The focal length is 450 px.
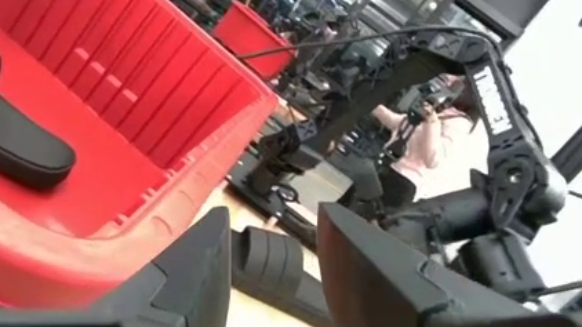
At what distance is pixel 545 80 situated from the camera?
3.873 meters

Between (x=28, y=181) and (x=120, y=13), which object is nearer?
(x=28, y=181)

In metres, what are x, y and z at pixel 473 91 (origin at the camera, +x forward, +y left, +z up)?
(0.594, -0.230, 0.092)

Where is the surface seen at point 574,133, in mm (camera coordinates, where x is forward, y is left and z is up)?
(745, -437, 48)

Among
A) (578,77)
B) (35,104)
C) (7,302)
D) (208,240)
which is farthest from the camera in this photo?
(578,77)

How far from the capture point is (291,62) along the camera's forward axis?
91.68 inches

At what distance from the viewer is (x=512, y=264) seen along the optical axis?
1.602 feet

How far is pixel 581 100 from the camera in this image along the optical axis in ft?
12.360

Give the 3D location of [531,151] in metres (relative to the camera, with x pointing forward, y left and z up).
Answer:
(0.505, -0.253, 0.014)

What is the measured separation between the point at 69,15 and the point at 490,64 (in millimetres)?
587

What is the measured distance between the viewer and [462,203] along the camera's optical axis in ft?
1.766

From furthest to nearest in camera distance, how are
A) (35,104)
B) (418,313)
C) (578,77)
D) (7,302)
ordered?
(578,77), (35,104), (7,302), (418,313)

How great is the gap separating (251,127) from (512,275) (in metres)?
0.305

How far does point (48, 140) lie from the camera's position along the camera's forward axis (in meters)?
0.454

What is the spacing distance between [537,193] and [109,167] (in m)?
0.505

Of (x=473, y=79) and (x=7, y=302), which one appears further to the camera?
(x=473, y=79)

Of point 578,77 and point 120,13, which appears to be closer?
point 120,13

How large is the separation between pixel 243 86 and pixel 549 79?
392.7 centimetres

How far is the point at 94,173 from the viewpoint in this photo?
54.3 centimetres

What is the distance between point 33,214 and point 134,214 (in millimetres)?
309

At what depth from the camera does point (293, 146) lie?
769mm

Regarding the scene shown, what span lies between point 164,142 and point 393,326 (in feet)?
2.068

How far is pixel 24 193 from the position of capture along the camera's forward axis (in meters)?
0.423
